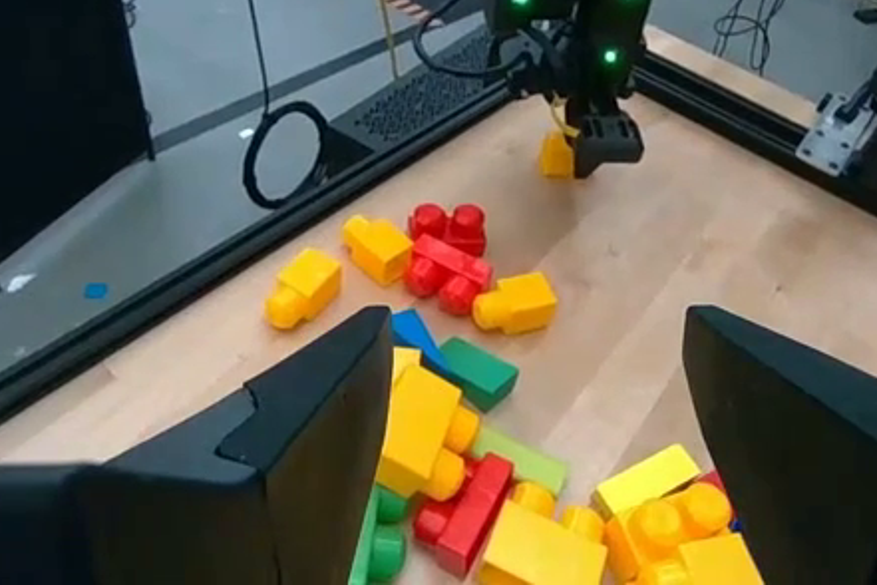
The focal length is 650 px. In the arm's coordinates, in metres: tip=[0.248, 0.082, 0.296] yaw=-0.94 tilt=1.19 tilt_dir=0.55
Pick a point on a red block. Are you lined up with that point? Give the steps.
Red block: at (446, 273)
Where the gripper would land, going straight down: below the image
Error right in the image ≈ 0.017 m
Error up in the image ≈ 0.276 m
Image right, in the arm's axes = (cos(yaw), sin(yaw)) = (cos(-0.94), sin(-0.94)) = (0.590, -0.808)
Image up, in the arm's axes = (-sin(yaw), cos(yaw)) = (0.808, 0.590)
Move = error right · image right + error up · image up = 0.017 · (0.590, -0.808) + 0.276 · (0.808, 0.590) = (0.233, 0.149) m
New position = tip + move = (0.248, 0.082) + (0.233, 0.149) = (0.481, 0.231) m
Distance to move = √(0.233² + 0.149²) = 0.277 m
Lined up (within 0.02 m)? 0.277 ≥ 0.02, so no
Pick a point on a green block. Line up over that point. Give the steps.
Green block: at (482, 375)
Where the gripper would land, going straight down: below the image
Error right in the image ≈ 0.046 m
Error up in the image ≈ 0.195 m
Image right, in the arm's axes = (cos(yaw), sin(yaw)) = (cos(-0.94), sin(-0.94)) = (0.590, -0.808)
Image up, in the arm's axes = (-sin(yaw), cos(yaw)) = (0.808, 0.590)
Move = error right · image right + error up · image up = 0.046 · (0.590, -0.808) + 0.195 · (0.808, 0.590) = (0.185, 0.078) m
New position = tip + move = (0.248, 0.082) + (0.185, 0.078) = (0.433, 0.160) m
Distance to move = √(0.185² + 0.078²) = 0.201 m
Lined up to begin with (within 0.02 m)? 0.201 ≥ 0.02, so no
